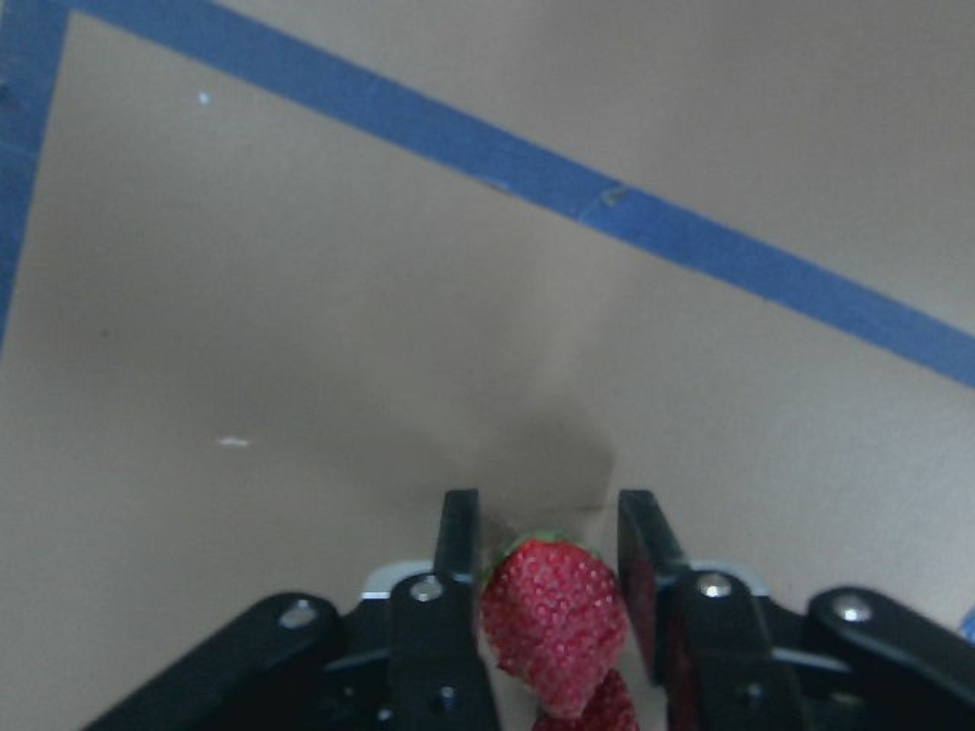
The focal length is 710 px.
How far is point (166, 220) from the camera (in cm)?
12.8
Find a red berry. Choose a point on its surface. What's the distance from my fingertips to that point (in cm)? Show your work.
Where the fingertips would meet: at (551, 536), depth ≈ 15.9 cm
Red berry: at (553, 616), depth ≈ 13.8 cm
Ahead = object depth - fingertip depth = 13.8 - 15.9 = -2.1 cm
Right of the fingertips ≈ -0.1 cm
Down from the fingertips ≈ 1.0 cm
Straight-line distance = √(ahead² + right² + down²) = √((-2.1)² + (-0.1)² + 1.0²) = 2.3 cm
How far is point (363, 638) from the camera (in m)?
0.10
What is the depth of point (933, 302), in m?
0.14
